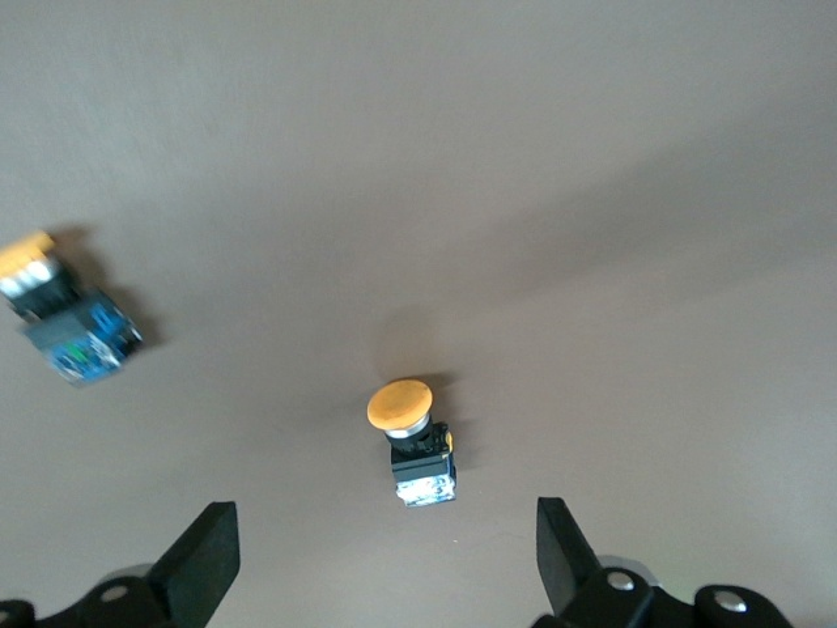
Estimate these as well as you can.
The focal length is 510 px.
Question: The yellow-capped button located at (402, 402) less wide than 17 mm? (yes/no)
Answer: No

